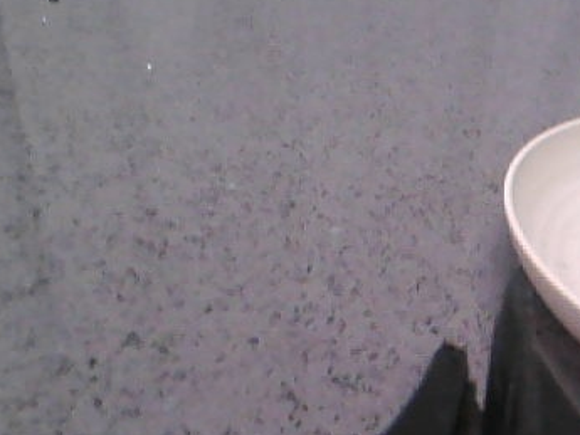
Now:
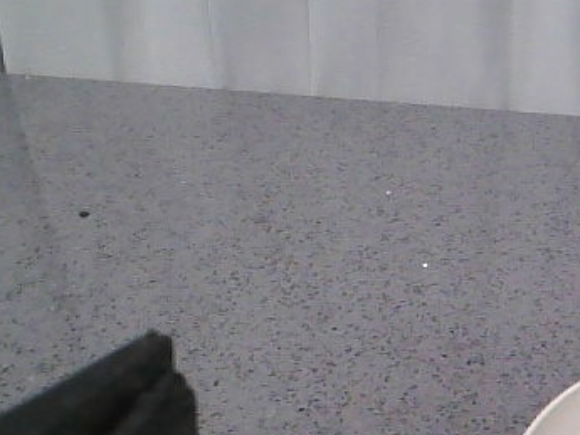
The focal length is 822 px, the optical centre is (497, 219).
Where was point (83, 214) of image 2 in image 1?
[52, 2]
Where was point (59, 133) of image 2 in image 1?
out of view
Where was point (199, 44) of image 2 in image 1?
out of view
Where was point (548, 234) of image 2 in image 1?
[547, 61]
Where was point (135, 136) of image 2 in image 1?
out of view
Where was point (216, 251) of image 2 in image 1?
[194, 38]
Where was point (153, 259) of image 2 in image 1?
[127, 37]
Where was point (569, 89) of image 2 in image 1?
out of view
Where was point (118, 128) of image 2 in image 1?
out of view
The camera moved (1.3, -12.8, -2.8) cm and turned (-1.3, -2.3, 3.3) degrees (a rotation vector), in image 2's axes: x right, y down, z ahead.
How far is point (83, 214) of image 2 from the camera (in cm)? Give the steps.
Match in image 1: (52, 2)
Lens distortion: small
Corrected for the turn = (52, 2) rotated by (1.3, 2.3, -3.3) degrees = (79, 11)
Disparity in y = 11 - 214 = -203 px
Pixels from centre = 11 - 219 = -208 px
Depth = (focal length · move down - pixels from centre · move ahead) / disparity = (822 · (-12.8) - (-208) · (-2.8)) / (-203) = (-10521.6 - 582.4) / (-203) = -11104 / (-203) = 54.7 cm
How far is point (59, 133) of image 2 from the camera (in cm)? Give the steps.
Match in image 1: out of view, so can't triangulate
Depth ≈ 66.7 cm
